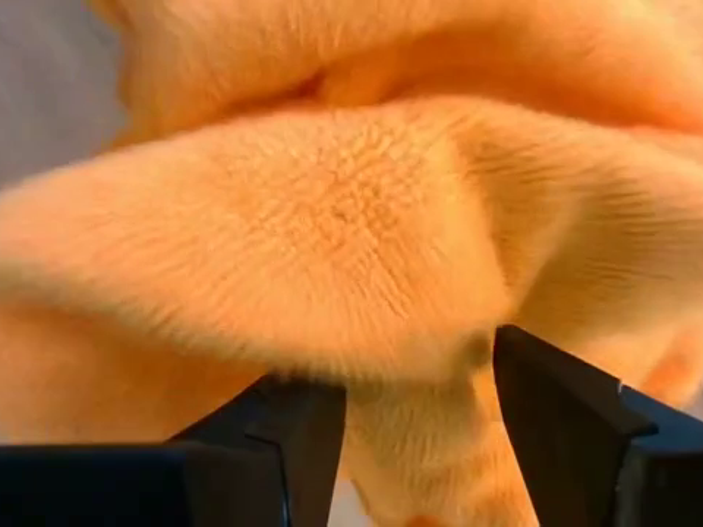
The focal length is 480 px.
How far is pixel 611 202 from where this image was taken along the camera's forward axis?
8.9 cm

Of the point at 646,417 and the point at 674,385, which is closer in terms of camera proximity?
the point at 646,417

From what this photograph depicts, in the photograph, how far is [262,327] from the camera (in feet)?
0.26

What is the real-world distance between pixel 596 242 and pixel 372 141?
0.167 ft

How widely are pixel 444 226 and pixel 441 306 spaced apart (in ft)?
0.05

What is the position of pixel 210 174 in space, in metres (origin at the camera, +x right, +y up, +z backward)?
(-0.024, 0.015, -0.083)

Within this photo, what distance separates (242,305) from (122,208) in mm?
25

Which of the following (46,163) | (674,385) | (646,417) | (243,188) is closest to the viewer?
(646,417)

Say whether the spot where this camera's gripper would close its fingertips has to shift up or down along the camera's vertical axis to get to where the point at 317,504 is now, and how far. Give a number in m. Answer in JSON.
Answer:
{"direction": "down", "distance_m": 0.020}

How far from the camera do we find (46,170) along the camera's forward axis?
0.18 metres

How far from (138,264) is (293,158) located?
0.03m

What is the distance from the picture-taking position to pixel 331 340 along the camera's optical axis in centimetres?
8.3

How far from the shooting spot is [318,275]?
84 mm

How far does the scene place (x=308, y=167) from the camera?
8.4 centimetres

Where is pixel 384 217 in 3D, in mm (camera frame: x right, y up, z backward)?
(6, 8, -85)

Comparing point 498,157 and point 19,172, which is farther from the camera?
point 19,172

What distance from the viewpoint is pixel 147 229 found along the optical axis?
7.9cm

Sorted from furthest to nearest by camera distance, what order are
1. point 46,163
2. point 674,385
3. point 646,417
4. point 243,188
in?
1. point 46,163
2. point 674,385
3. point 243,188
4. point 646,417

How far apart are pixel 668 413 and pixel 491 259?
4.2cm

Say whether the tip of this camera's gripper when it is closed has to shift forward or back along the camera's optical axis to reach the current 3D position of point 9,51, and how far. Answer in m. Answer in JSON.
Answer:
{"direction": "forward", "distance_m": 0.063}

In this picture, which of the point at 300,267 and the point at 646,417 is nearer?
the point at 646,417

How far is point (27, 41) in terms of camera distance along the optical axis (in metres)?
0.17

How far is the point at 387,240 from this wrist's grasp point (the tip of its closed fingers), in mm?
34

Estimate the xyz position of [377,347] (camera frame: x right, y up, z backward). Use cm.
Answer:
(0.5, -1.5, -8.6)

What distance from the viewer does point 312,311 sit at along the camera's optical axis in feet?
0.27

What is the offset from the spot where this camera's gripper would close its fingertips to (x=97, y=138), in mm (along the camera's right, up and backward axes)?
(-108, 64, -68)
